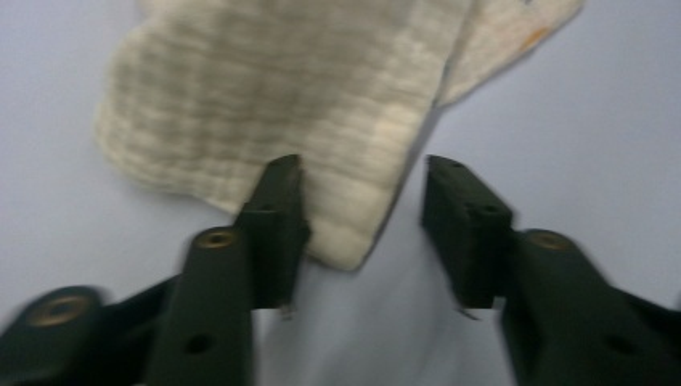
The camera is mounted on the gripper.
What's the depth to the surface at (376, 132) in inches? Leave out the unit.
4.7
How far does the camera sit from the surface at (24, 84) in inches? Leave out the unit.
5.0
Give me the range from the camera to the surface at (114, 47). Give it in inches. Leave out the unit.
5.1
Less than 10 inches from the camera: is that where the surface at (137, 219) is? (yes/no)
Yes.
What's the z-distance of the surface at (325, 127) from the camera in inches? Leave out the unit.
4.7
